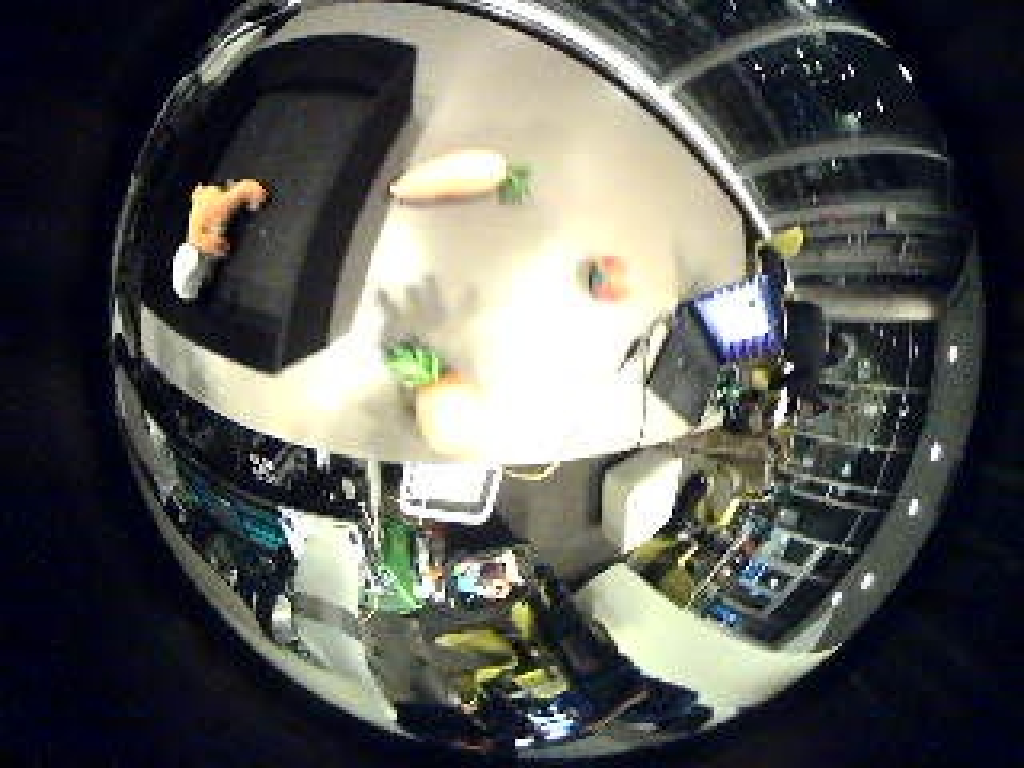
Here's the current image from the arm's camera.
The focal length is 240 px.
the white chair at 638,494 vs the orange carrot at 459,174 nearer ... The orange carrot
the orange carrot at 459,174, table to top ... 2.3 inches
